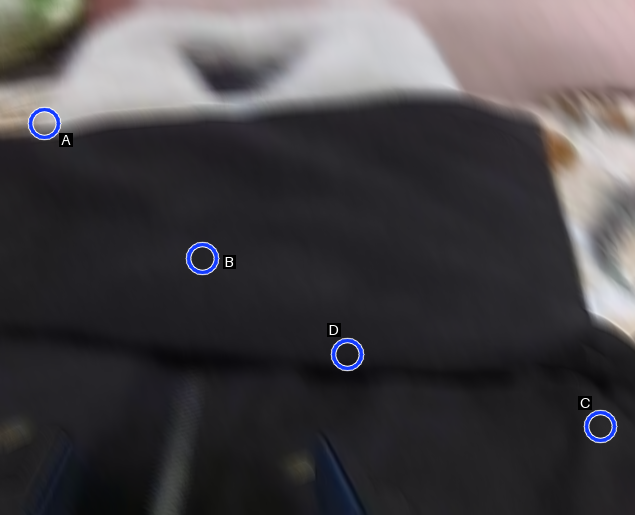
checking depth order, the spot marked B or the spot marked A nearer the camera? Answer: spot marked B
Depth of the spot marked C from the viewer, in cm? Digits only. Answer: 15.8
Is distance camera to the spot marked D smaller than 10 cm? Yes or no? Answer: no
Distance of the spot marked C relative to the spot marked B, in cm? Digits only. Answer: 18.0
